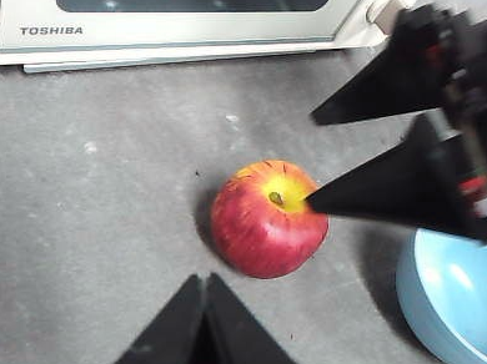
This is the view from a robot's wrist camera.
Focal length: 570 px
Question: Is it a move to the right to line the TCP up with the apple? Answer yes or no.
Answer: yes

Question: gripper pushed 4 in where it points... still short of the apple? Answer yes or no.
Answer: yes

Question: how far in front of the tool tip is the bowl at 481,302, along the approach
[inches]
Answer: approx. 9.9 in

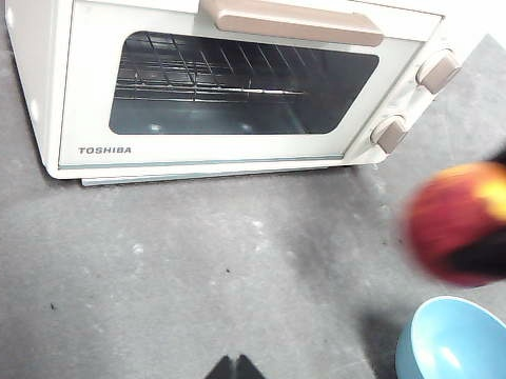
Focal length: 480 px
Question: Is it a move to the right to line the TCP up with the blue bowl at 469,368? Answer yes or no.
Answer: yes

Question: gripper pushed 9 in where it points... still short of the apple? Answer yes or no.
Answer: no

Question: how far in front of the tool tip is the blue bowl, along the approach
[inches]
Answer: approx. 10.2 in

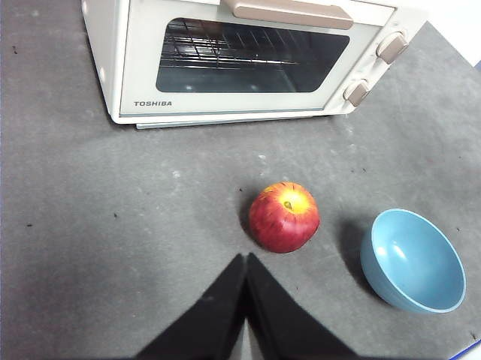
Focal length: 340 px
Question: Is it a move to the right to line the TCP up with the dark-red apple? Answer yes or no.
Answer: yes

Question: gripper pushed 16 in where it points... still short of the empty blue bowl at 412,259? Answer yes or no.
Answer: no

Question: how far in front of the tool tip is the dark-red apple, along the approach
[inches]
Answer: approx. 7.9 in

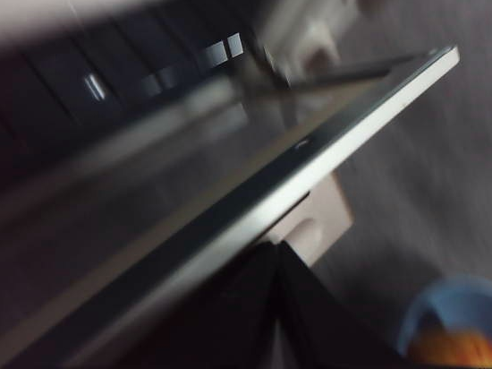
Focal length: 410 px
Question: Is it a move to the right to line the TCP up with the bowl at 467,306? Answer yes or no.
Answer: yes

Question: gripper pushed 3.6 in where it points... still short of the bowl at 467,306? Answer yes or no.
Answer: yes

